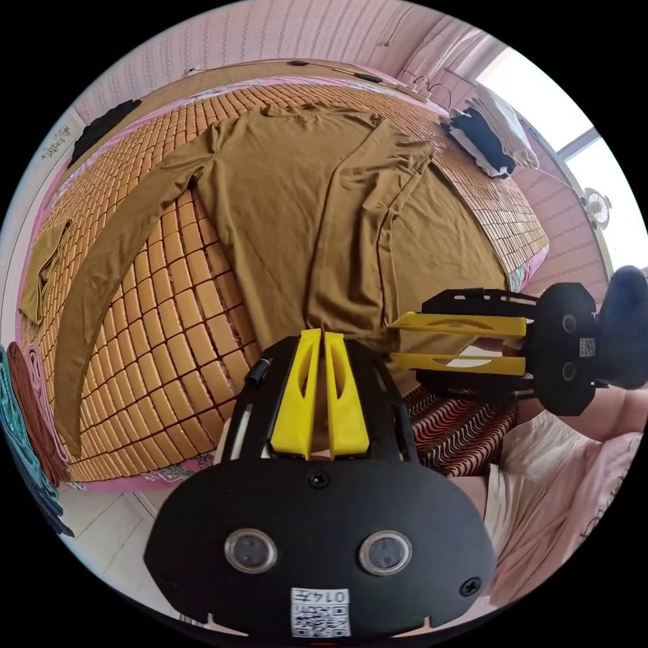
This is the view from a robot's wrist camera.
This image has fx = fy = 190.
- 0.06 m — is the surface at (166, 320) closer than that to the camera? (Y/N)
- N
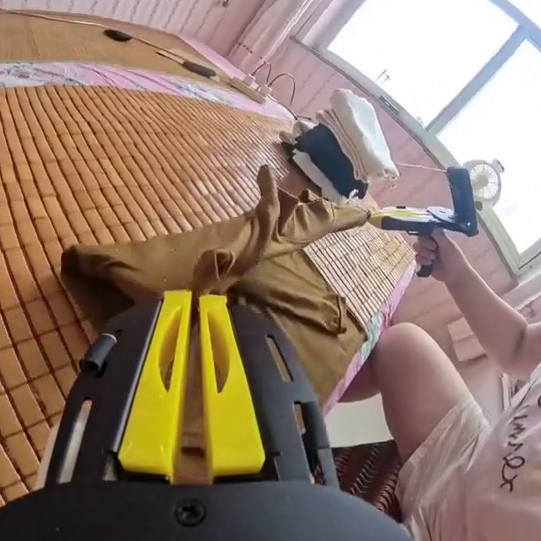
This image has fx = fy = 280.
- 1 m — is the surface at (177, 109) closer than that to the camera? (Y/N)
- Y
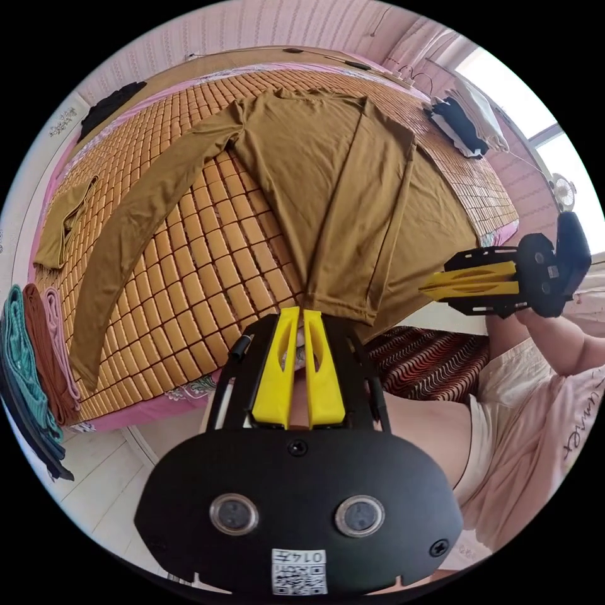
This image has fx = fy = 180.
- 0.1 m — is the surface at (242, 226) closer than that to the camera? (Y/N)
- N
